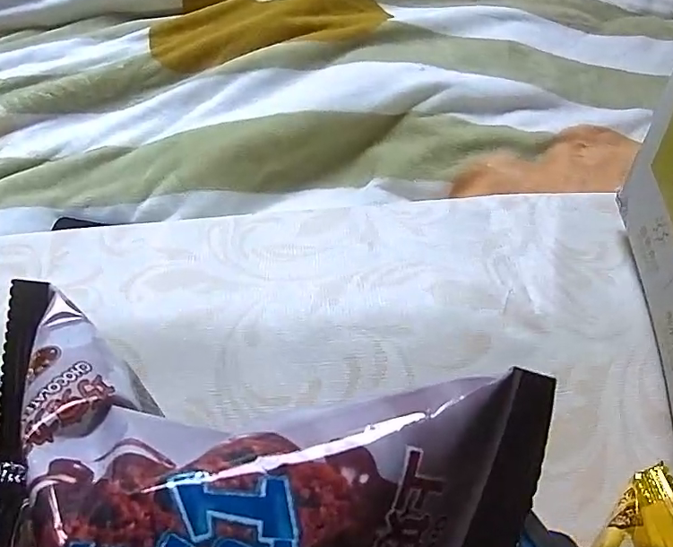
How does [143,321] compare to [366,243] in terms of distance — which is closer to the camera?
[143,321]

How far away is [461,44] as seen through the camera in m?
0.52

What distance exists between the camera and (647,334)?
0.17 metres

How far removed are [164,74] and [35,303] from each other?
466 mm

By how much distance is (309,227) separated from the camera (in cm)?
20.8

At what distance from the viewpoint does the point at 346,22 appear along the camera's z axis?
0.53 metres

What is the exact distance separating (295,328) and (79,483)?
10.3 cm

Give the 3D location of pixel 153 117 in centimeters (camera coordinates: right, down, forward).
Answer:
(-16.8, -15.0, 49.0)

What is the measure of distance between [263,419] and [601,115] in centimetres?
49.2

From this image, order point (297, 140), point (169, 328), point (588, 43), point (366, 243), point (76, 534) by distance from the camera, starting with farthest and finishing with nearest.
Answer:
point (588, 43) > point (297, 140) > point (366, 243) > point (169, 328) > point (76, 534)

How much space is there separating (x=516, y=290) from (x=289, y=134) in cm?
30.8

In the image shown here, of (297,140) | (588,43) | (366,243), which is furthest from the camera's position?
(588,43)

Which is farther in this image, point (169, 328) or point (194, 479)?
point (169, 328)

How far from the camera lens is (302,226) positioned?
208 millimetres

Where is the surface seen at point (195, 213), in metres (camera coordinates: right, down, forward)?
(-0.111, -0.048, 0.429)

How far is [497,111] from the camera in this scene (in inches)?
18.84

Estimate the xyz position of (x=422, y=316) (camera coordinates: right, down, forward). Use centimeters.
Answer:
(2.8, 1.4, 18.0)

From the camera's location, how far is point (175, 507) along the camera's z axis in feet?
0.25

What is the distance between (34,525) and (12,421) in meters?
0.03

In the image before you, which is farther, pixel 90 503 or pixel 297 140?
pixel 297 140

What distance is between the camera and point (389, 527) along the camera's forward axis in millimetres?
78

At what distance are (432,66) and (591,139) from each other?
166 mm

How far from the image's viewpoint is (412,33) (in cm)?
52.8
